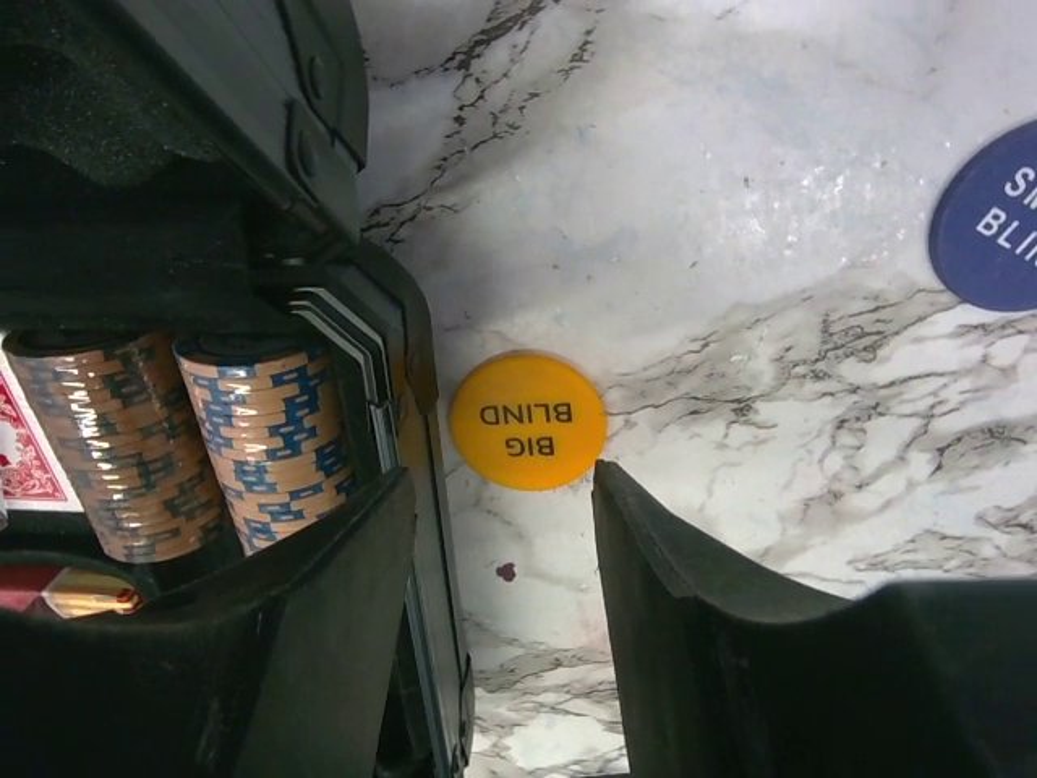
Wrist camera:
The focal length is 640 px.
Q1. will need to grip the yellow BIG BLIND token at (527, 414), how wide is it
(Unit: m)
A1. approx. 0.048 m

